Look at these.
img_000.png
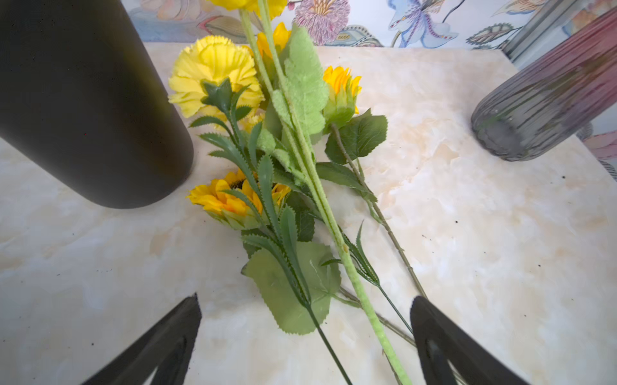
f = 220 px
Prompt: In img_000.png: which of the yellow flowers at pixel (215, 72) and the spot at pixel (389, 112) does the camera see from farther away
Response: spot at pixel (389, 112)

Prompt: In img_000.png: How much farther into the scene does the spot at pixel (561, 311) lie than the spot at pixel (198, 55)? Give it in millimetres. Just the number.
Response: 82

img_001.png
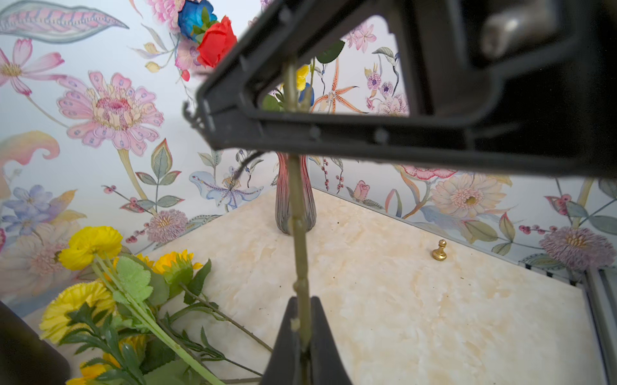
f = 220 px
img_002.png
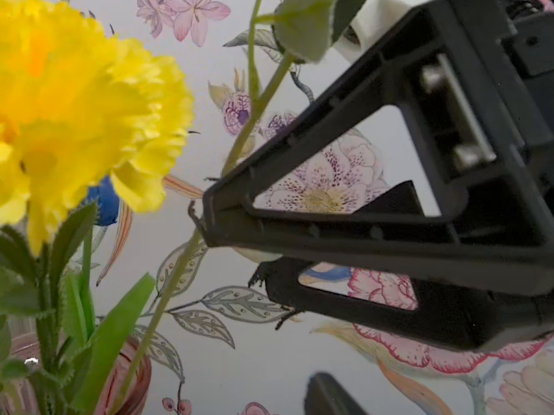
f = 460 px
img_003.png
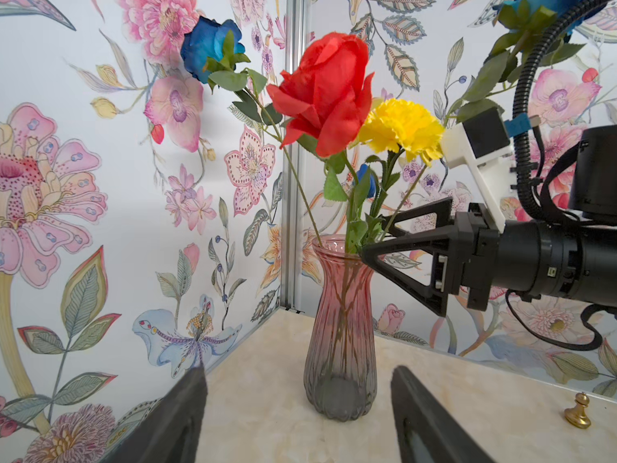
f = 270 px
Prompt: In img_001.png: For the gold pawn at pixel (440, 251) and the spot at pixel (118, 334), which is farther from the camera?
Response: gold pawn at pixel (440, 251)

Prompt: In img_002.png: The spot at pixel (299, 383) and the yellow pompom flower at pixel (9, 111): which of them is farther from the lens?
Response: spot at pixel (299, 383)

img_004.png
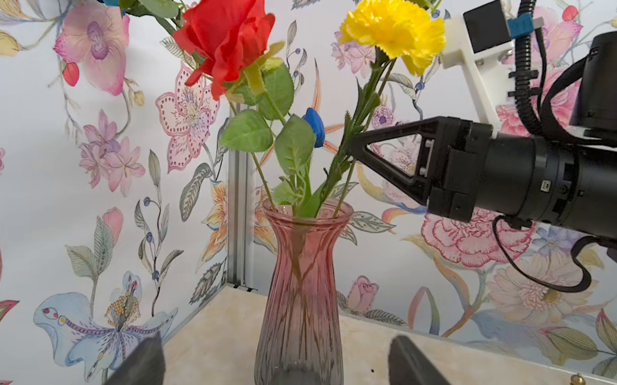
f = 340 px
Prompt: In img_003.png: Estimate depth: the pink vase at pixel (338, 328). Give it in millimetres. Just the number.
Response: 349

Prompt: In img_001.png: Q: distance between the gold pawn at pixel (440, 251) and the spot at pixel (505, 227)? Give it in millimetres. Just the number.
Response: 185

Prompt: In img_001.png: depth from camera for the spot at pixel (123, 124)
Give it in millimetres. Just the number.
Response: 425

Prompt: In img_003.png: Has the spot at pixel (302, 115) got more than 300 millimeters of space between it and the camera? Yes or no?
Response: No

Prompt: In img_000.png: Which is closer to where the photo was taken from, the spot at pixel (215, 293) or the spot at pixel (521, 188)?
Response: spot at pixel (215, 293)

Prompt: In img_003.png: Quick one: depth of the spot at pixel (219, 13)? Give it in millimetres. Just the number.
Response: 400

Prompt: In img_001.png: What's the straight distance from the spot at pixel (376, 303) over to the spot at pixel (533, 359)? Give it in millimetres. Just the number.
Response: 202

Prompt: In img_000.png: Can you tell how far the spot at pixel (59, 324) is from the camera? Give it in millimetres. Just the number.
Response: 151

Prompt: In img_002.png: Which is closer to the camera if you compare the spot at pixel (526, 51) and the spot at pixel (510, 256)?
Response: spot at pixel (510, 256)

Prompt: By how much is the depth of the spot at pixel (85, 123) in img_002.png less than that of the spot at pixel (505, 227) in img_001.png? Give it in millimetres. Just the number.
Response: 403

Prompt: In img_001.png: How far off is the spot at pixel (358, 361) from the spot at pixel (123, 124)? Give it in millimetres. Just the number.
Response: 563

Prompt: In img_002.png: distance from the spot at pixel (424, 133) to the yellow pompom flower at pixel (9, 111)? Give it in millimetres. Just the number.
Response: 96

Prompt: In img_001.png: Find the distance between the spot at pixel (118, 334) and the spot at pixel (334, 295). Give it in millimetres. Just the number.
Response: 307

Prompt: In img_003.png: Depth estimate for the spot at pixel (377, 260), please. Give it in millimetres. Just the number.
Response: 244

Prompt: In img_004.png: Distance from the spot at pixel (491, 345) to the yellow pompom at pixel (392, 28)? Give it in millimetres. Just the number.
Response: 569

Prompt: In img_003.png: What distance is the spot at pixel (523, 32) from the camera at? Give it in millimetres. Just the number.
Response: 203

